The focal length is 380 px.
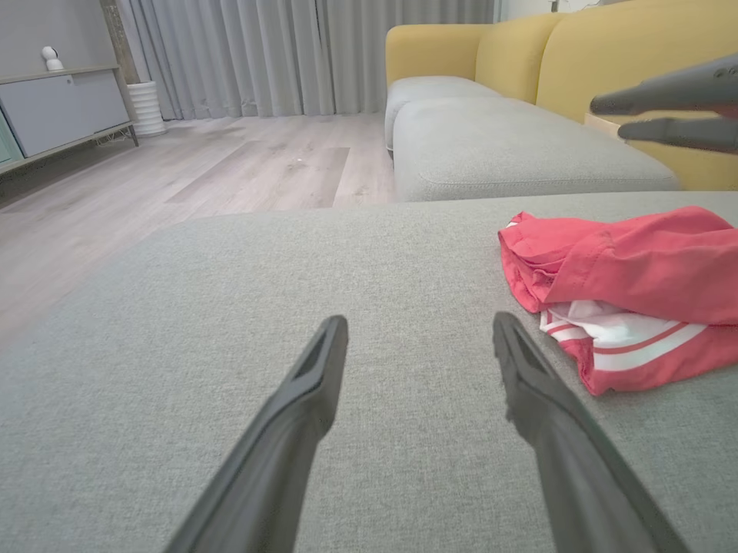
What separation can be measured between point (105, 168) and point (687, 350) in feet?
9.149

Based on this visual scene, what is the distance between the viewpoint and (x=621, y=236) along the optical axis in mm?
275

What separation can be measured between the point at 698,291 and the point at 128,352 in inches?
15.41

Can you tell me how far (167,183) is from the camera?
197.4cm

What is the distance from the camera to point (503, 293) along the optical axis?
0.948 feet

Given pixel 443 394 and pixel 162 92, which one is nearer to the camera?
pixel 443 394

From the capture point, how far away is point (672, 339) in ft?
0.683

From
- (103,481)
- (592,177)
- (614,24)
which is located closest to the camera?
(103,481)

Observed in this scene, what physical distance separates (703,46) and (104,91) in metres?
3.012

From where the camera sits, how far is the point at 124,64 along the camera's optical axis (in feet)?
9.625

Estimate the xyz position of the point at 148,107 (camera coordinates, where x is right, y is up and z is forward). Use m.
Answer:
(-1.625, 1.258, 3.000)

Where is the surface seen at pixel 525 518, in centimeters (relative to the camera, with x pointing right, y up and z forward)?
(7.4, -11.7, 16.5)

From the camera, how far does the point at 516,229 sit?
329 mm

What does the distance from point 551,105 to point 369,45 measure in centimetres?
254.2

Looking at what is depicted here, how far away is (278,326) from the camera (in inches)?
11.29

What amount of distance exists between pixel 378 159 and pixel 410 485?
2.135 m

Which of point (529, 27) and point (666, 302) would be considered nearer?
point (666, 302)

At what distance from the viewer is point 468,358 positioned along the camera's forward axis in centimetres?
23.9

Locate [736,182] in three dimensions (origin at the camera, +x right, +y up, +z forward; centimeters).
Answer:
(68.1, 17.9, 60.5)

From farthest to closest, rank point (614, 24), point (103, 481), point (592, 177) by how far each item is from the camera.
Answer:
point (614, 24) → point (592, 177) → point (103, 481)

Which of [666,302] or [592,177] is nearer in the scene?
[666,302]

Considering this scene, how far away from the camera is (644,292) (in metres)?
0.208

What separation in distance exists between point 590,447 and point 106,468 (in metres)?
0.246
